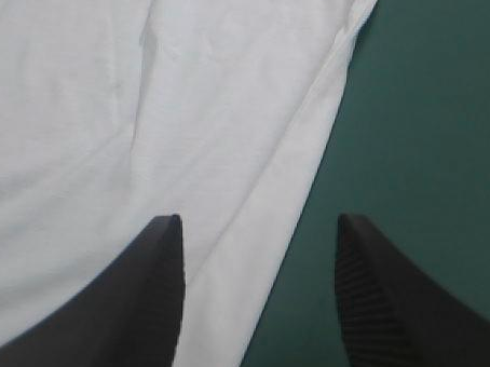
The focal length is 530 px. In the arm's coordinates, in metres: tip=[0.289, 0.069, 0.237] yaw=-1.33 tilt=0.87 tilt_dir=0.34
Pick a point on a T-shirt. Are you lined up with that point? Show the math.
T-shirt: at (67, 41)
Going straight down, the gripper lands at: (282, 333)
Error right in the picture ≈ -0.140 m
Error up in the picture ≈ 0.177 m
Picture right, in the arm's axes = (cos(yaw), sin(yaw)) = (cos(-1.33), sin(-1.33)) = (0.238, -0.971)
Picture up, in the arm's axes = (-sin(yaw), cos(yaw)) = (0.971, 0.238)
Move = error right × picture right + error up × picture up = -0.140 × (0.238, -0.971) + 0.177 × (0.971, 0.238) = (0.139, 0.178) m
Goal = tip + move = (0.289, 0.069) + (0.139, 0.178) = (0.428, 0.247) m
Distance to move = √(0.139² + 0.178²) = 0.226 m
Lined up (within 0.02 m)? 0.226 ≥ 0.02, so no
